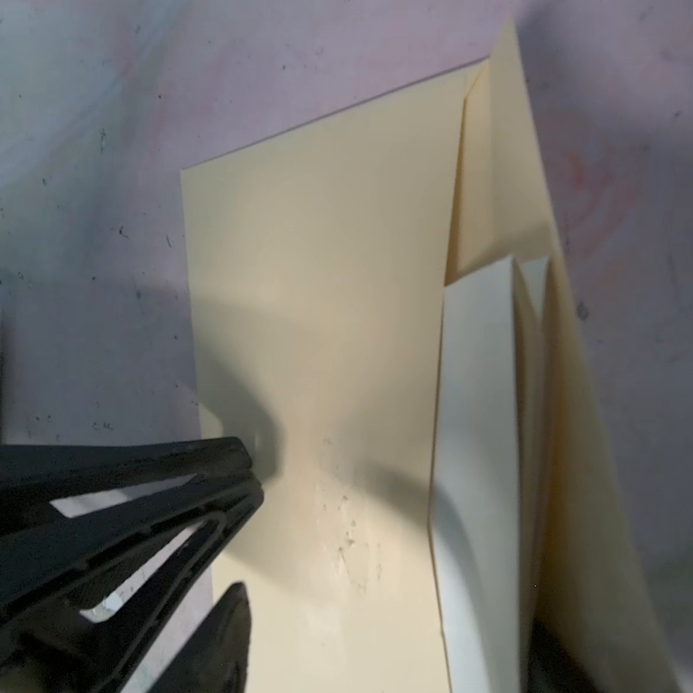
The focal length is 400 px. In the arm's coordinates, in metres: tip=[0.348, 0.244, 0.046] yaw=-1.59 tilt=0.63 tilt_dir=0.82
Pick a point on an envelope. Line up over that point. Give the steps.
Envelope: at (357, 213)
Where the gripper would land: (403, 547)
Error right in the image ≈ -0.014 m
Error up in the image ≈ 0.092 m
Image right, in the arm's axes = (cos(yaw), sin(yaw)) = (cos(-1.59), sin(-1.59)) = (-0.019, -1.000)
Image up, in the arm's axes = (-sin(yaw), cos(yaw)) = (1.000, -0.019)
Move = error right × image right + error up × image up = -0.014 × (-0.019, -1.000) + 0.092 × (1.000, -0.019) = (0.092, 0.012) m
New position = tip + move = (0.348, 0.244) + (0.092, 0.012) = (0.440, 0.256) m
Distance to move = √(0.092² + 0.012²) = 0.093 m
Lined up before the move (within 0.02 m)? 0.093 ≥ 0.02, so no
